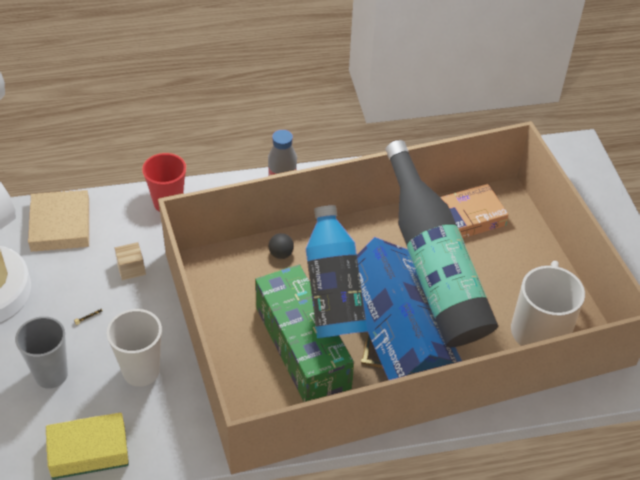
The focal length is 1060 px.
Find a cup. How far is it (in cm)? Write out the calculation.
Position in the image: (136, 337)
Edge pixels: (134, 309), (134, 385)
Size in pixels = 385 - 309 = 76 px
Physical size ~ 10.8 cm
Depth = focal length * physical size / size in pixels = 1060 * 10.8 / 76 = 150.6 cm
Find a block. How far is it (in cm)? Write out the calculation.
Position in the image: (130, 260)
Edge pixels: (126, 244), (133, 276)
Size in pixels = sqrt((133 - 126)**2 + (276 - 244)**2) = 33 px
Physical size ~ 5.0 cm
Depth = focal length * physical size / size in pixels = 1060 * 5.0 / 33 = 160.6 cm
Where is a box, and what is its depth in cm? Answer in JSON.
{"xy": [400, 312], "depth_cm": 145.4}
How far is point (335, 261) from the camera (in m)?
1.395
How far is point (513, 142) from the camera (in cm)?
169.5
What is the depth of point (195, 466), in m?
1.396
